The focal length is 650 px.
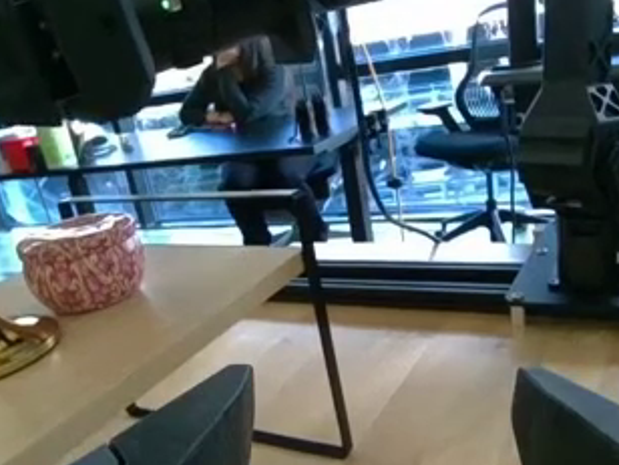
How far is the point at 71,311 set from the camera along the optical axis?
34.5 centimetres

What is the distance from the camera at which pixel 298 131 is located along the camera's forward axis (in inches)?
88.15

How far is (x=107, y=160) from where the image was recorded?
2.482 metres

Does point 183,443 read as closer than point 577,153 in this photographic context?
Yes

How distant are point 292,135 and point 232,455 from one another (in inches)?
85.57

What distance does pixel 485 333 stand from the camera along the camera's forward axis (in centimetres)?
55.7

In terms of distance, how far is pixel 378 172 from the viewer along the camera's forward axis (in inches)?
109.39

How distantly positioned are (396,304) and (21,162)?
2364 millimetres

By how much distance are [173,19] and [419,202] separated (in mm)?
2972

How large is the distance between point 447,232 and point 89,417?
2978 mm

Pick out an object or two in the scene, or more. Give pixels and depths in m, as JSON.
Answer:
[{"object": "small pink patterned bowl", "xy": [79, 268], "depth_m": 0.336}]

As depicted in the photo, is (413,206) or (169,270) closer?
(169,270)

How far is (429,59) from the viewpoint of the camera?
3.290 metres

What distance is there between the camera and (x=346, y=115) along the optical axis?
7.714ft

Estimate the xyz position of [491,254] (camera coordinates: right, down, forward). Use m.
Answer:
(0.188, 0.024, 0.670)

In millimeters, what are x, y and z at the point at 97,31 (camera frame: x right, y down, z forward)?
(-72, -68, 227)

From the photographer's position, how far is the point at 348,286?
670mm

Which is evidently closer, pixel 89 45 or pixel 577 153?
pixel 89 45
